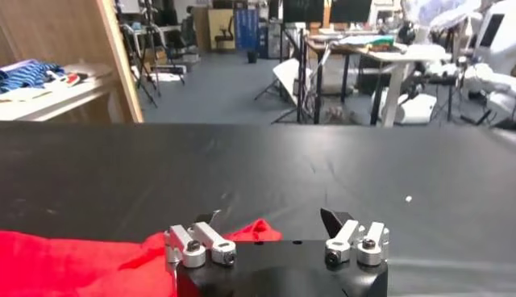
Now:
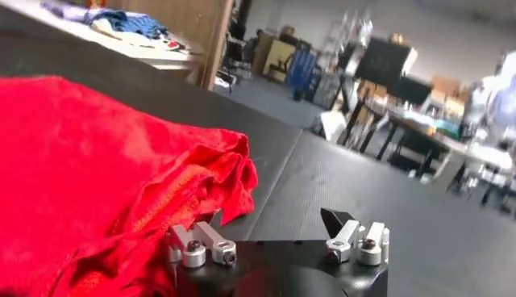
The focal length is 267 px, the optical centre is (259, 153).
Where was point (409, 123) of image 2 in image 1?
[347, 47]
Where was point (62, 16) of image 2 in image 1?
out of view
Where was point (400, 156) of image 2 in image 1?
[364, 75]
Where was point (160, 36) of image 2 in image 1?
[54, 76]
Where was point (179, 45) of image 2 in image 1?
[80, 76]
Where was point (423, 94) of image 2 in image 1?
[365, 8]
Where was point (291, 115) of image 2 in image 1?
[251, 80]
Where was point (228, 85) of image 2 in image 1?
[179, 77]
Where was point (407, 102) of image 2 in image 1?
[352, 23]
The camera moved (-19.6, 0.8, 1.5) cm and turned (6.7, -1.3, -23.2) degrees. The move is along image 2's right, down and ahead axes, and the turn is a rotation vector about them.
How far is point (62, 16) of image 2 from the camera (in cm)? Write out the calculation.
Match in image 1: out of view, so can't triangulate
Estimated depth ~ 81.6 cm
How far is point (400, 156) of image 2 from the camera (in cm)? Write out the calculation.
Match in image 1: (364, 75)
Lens distortion: small
Without the rotation = (364, 75) rotated by (-6.7, 1.3, 23.2) degrees = (385, 154)
Disparity in x = 385 - 400 = -15 px
Pixels from centre = 385 - 259 = 126 px
Depth = (focal length * move right - pixels from centre * move ahead) / disparity = (267 * (-19.6) - 126 * 1.5) / (-15) = (-5233.2 - 189) / (-15) = -5422.2 / (-15) = 361.5 cm
